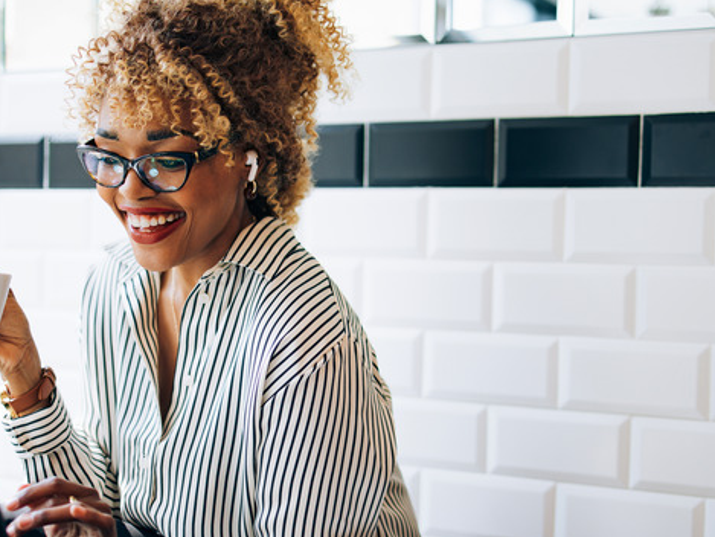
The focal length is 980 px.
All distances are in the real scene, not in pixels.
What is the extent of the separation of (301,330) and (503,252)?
76cm

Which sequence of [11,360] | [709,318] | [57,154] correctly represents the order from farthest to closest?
[57,154] > [709,318] > [11,360]

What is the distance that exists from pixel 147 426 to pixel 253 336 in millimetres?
268

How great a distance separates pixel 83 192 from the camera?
7.82 feet

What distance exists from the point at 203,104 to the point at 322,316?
0.36 metres

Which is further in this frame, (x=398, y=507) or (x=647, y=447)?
(x=647, y=447)

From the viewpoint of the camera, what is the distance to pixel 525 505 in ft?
6.48

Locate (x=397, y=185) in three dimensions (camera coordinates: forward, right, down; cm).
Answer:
(208, 8, -18)

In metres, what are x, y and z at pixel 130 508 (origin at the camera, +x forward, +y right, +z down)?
(1.53, -0.36, 0.38)

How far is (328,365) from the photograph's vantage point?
1318 mm

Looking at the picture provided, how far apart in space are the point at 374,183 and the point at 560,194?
396mm

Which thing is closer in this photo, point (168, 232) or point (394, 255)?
point (168, 232)

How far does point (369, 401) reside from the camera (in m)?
1.37

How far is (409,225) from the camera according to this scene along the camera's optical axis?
2.07m

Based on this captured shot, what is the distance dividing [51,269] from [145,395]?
3.29ft

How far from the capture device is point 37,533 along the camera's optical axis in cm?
133

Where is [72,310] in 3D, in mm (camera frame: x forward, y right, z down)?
(2414, -709, 104)

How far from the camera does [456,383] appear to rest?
202 cm

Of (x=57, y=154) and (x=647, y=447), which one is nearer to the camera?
(x=647, y=447)

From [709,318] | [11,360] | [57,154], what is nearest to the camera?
[11,360]

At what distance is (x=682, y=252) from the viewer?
186 cm

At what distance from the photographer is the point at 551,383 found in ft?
6.40

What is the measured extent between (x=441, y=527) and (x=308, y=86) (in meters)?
0.97
